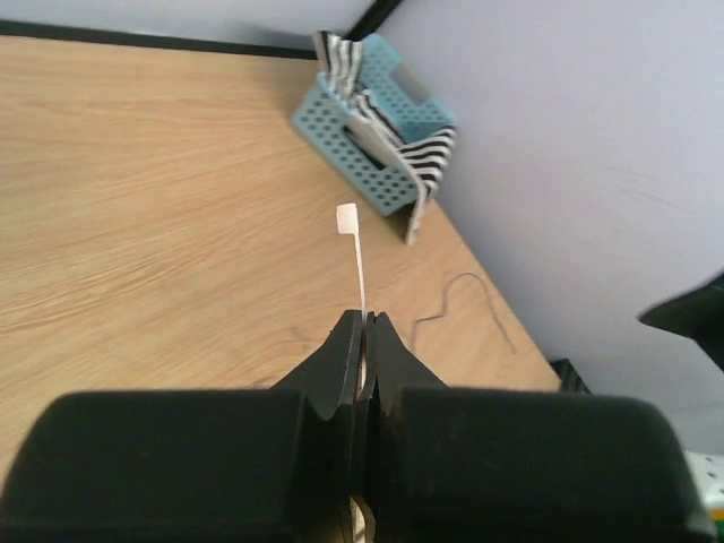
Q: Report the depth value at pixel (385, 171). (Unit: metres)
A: 0.592m.
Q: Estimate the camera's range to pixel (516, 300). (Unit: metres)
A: 0.846m.
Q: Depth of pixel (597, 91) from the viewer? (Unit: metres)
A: 0.677m.
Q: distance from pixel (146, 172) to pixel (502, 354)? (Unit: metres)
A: 0.553m.
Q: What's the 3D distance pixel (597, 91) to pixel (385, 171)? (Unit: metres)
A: 0.373m.
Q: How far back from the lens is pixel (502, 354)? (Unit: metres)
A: 0.692m.
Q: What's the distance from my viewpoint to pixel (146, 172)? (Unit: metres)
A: 0.404m.
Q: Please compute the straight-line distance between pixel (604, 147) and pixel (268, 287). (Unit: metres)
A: 0.582m.
